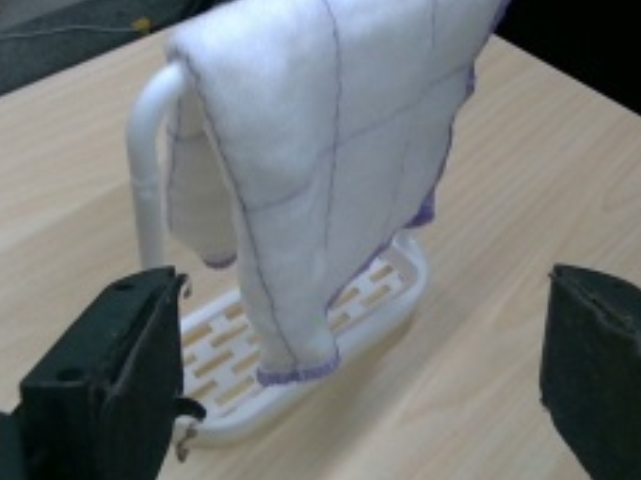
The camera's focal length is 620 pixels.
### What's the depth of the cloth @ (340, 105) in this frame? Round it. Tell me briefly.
The estimated depth of the cloth @ (340, 105) from the camera is 18 centimeters.

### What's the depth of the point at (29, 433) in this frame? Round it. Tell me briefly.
The estimated depth of the point at (29, 433) from the camera is 7 centimeters.

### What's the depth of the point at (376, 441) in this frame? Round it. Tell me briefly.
The estimated depth of the point at (376, 441) from the camera is 30 centimeters.

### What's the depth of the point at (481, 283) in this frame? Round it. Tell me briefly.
The estimated depth of the point at (481, 283) from the camera is 37 centimeters.

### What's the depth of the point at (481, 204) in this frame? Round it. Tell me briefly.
The estimated depth of the point at (481, 204) from the camera is 41 centimeters.

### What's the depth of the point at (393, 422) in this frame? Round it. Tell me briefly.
The estimated depth of the point at (393, 422) from the camera is 30 centimeters.

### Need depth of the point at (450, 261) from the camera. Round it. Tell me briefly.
The camera sees the point at (450, 261) at a depth of 38 centimeters.

